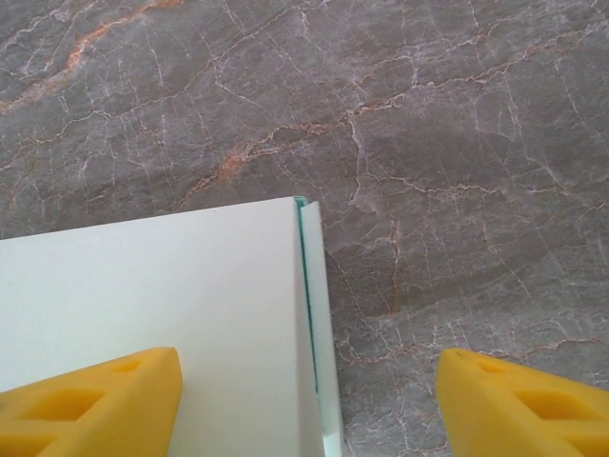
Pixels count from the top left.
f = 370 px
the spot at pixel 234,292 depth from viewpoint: 4.2 inches
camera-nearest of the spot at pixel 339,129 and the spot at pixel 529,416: The spot at pixel 529,416
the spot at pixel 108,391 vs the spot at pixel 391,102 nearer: The spot at pixel 108,391
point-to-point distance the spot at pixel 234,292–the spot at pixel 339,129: 4.0 inches
